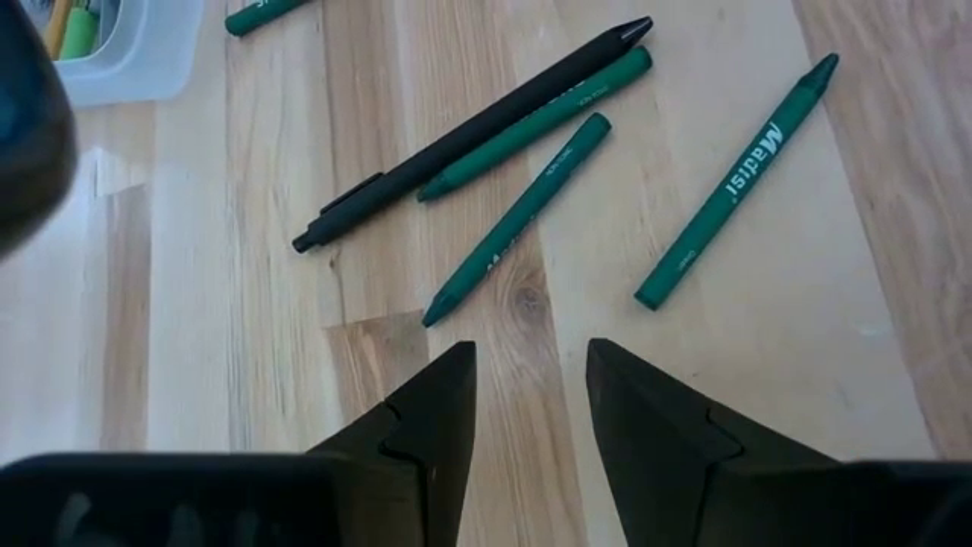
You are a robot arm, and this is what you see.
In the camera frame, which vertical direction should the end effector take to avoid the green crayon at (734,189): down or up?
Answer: Down.
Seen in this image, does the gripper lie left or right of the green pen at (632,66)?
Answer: Left.
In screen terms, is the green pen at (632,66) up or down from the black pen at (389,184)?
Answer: Up.
